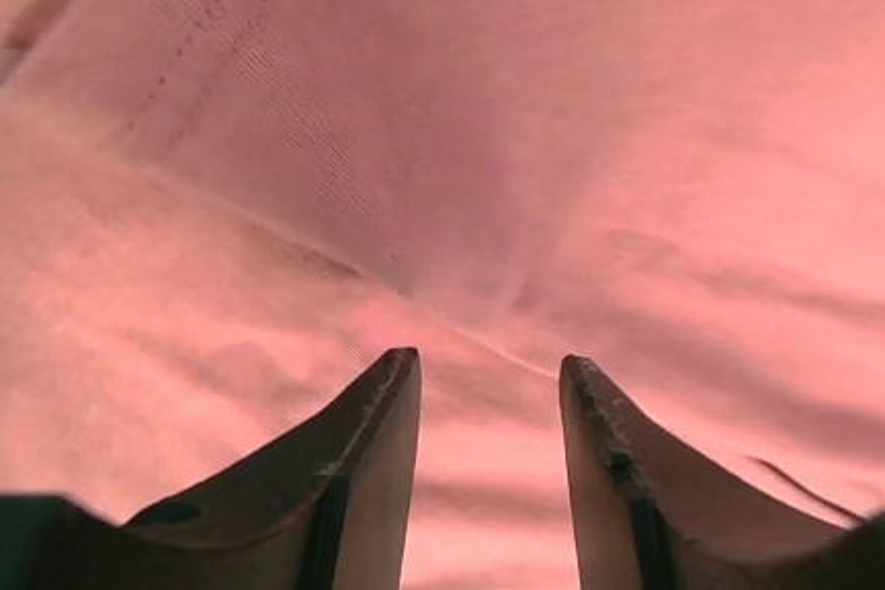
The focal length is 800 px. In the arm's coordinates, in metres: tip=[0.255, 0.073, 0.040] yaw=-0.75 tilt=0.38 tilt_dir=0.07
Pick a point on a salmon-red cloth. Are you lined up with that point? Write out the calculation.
Salmon-red cloth: at (261, 78)
Spot straight below the gripper: (453, 281)
Offset right in the picture ≈ -0.034 m
Offset up in the picture ≈ 0.049 m
Picture right, in the arm's axes = (cos(yaw), sin(yaw)) = (cos(-0.75), sin(-0.75)) = (0.732, -0.682)
Picture up, in the arm's axes = (-sin(yaw), cos(yaw)) = (0.682, 0.732)
Move = offset right * picture right + offset up * picture up = -0.034 * (0.732, -0.682) + 0.049 * (0.682, 0.732) = (0.009, 0.059) m
Goal = tip + move = (0.255, 0.073) + (0.009, 0.059) = (0.264, 0.132) m
Distance to move = sqrt(0.009^2 + 0.059^2) = 0.060 m
Lined up (within 0.02 m)? 0.060 >= 0.02, so no
